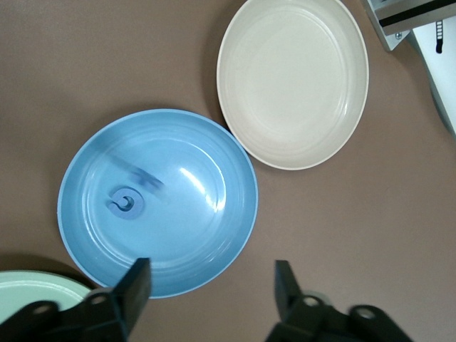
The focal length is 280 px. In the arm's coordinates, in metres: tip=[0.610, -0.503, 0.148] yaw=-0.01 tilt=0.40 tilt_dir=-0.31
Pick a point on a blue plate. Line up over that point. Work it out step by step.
Blue plate: at (160, 188)
Going straight down, the gripper lands at: (170, 207)
Error right in the image ≈ -0.008 m
Error up in the image ≈ 0.022 m
Image right, in the arm's axes = (cos(yaw), sin(yaw)) = (cos(-0.01), sin(-0.01)) = (1.000, -0.010)
Image up, in the arm's axes = (-sin(yaw), cos(yaw)) = (0.010, 1.000)
Move = error right × image right + error up × image up = -0.008 × (1.000, -0.010) + 0.022 × (0.010, 1.000) = (-0.008, 0.022) m
Goal = tip + move = (0.610, -0.503) + (-0.008, 0.022) = (0.602, -0.481) m
Length of the move = √((-0.008)² + 0.022²) = 0.023 m
Lined up before the move (within 0.02 m)? 0.023 ≥ 0.02, so no
